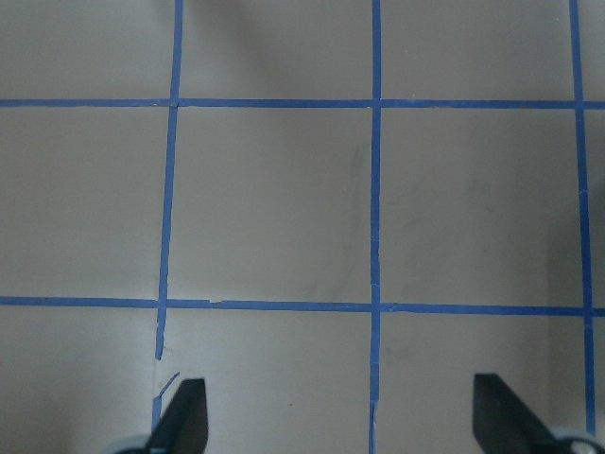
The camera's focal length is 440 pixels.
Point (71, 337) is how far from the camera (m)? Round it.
0.51m.
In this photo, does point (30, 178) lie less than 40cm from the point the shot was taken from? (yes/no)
No.
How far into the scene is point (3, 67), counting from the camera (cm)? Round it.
54cm.
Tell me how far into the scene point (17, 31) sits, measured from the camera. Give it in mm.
545mm.
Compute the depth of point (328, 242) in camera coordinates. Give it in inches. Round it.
20in.
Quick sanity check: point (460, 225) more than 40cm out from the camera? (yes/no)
Yes.
